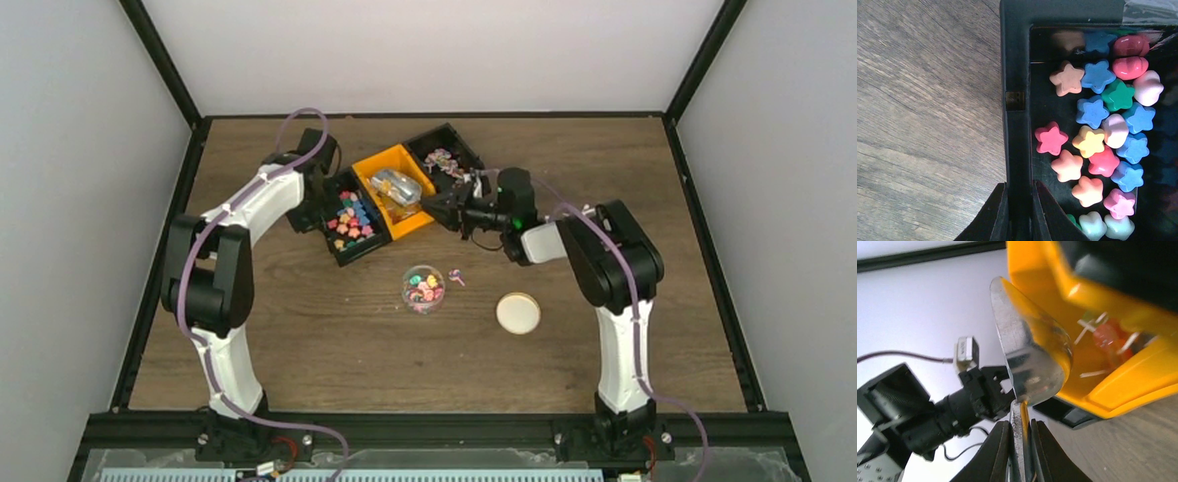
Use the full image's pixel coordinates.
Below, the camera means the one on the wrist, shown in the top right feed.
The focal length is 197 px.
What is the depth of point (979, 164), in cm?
15.2
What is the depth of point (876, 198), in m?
0.150
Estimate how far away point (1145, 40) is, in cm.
9.5
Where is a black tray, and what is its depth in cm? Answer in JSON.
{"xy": [1016, 65], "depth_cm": 6.9}
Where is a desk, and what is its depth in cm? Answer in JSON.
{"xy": [922, 125], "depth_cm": 14.5}
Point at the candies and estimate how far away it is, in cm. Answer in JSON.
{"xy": [1089, 140], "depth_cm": 13.6}
